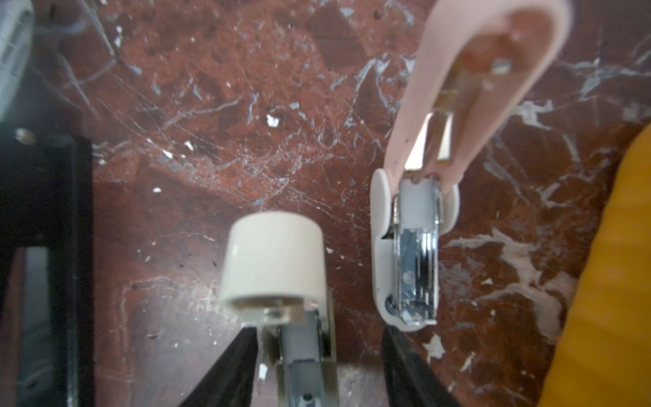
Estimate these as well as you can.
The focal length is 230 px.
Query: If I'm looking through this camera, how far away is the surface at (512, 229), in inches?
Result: approximately 4 inches
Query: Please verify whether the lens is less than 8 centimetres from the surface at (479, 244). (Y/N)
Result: N
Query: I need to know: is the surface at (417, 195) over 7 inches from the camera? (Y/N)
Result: N
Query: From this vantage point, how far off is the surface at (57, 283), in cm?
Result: approximately 11 centimetres
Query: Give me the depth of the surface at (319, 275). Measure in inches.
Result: approximately 2 inches
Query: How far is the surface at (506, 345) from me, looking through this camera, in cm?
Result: approximately 11 centimetres
